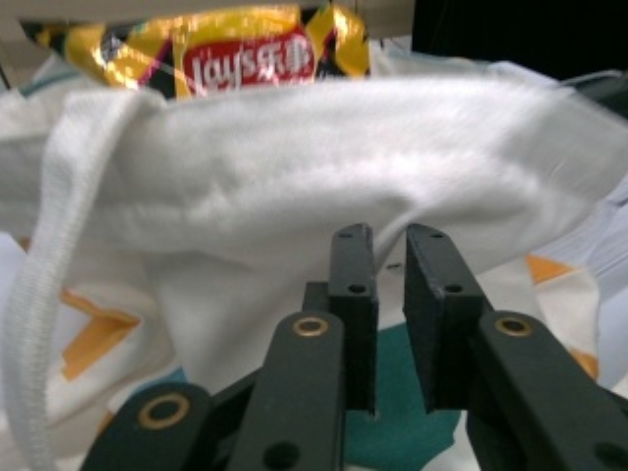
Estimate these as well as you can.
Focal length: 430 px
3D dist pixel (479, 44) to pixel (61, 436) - 162 cm
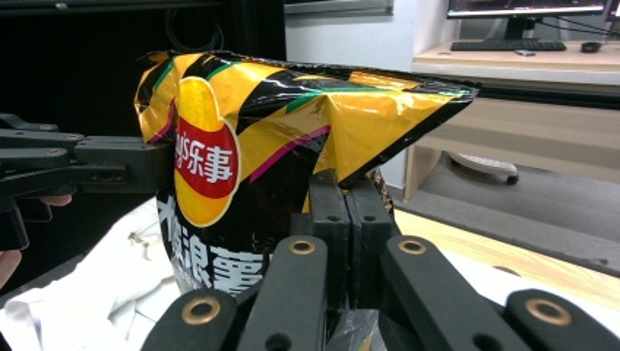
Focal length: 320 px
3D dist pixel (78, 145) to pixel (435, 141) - 152 cm
